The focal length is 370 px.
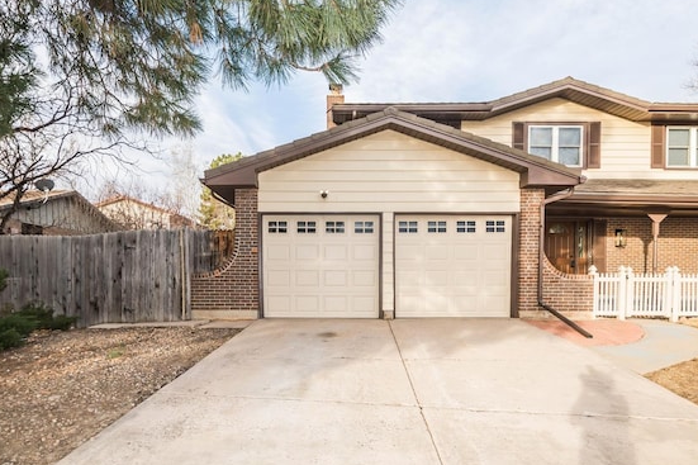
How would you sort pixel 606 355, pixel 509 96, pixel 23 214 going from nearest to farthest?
1. pixel 606 355
2. pixel 509 96
3. pixel 23 214

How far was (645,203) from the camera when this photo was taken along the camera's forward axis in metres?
9.15

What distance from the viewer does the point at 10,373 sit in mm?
4570

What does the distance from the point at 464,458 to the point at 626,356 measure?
4.26 metres

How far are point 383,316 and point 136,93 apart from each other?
5.80m

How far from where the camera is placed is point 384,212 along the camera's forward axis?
7827mm

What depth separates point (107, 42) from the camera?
355cm

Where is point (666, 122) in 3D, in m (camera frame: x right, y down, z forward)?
(9.01, -3.11, 10.63)

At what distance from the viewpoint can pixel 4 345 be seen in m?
5.54

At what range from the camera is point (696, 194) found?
9.30 meters

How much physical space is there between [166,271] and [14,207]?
18.8 ft

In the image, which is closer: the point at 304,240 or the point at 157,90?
the point at 157,90

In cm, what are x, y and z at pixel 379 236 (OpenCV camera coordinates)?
(65, 9, 788)

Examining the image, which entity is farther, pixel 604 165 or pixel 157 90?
pixel 604 165

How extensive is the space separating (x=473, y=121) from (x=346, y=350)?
7972 mm

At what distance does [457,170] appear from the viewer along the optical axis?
789 cm

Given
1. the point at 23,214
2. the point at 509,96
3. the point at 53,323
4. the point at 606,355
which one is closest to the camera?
the point at 606,355

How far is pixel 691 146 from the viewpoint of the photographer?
1069cm

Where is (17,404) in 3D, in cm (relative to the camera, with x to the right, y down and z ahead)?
(-335, 174, 361)

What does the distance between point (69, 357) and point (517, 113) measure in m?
11.6

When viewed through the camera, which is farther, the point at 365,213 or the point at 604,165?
the point at 604,165

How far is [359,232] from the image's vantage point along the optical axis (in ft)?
26.0

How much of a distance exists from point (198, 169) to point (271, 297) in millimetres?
21291
